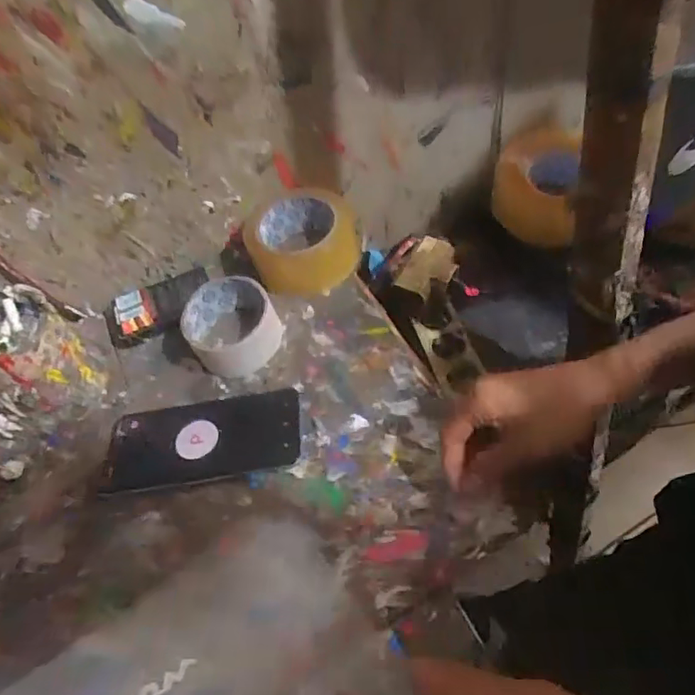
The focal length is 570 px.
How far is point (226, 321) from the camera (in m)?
0.503
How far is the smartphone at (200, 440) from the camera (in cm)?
48.4
